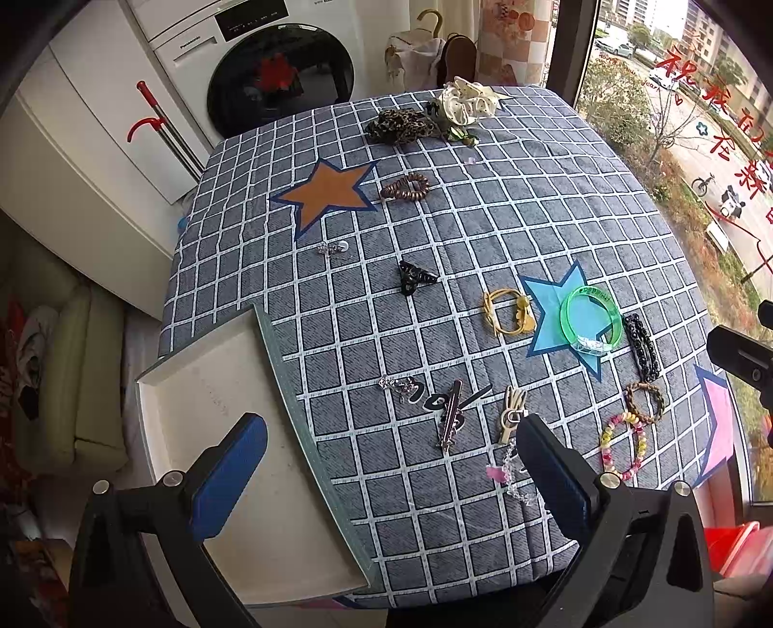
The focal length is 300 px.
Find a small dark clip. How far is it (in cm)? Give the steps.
Location: (411, 276)
Opposite edges: (407, 295), (420, 267)
Apparent span = sqrt((420 - 407)^2 + (295 - 267)^2) = 31 px
True span: about 3.2 cm
Distance from the camera = focal length * true span / apparent span = 300 * 3.2 / 31 = 31.0 cm
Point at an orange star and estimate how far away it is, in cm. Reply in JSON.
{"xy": [331, 188], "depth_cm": 37.7}
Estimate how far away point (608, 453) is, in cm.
22.1
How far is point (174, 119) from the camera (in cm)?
58.7
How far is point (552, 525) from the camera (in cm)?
21.2
